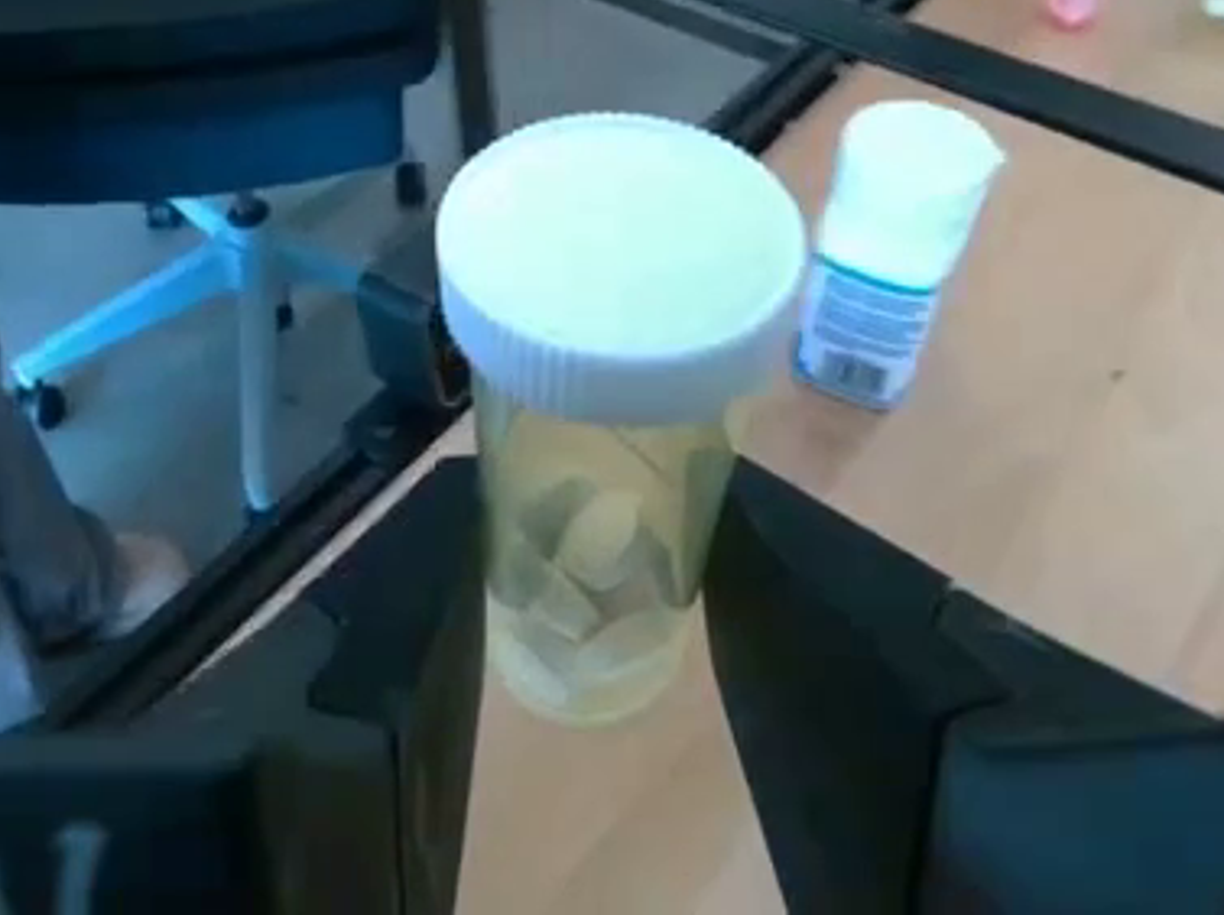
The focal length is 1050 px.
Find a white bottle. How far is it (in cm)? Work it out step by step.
Pixel: (920, 157)
Endpoints: (819, 221), (945, 274)
Size in pixels = √((945 − 819)² + (274 − 221)²) = 137 px
Real size ≈ 3.6 cm
Distance = focal length × real size / size in pixels = 1050 × 3.6 / 137 = 27.6 cm
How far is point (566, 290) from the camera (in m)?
0.075
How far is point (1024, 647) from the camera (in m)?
0.065
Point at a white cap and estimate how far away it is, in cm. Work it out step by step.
Pixel: (618, 231)
Endpoints: (439, 269), (803, 269)
Size in pixels = 803 − 439 = 364 px
Real size ≈ 2.6 cm
Distance = focal length × real size / size in pixels = 1050 × 2.6 / 364 = 7.5 cm
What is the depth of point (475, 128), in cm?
22.6
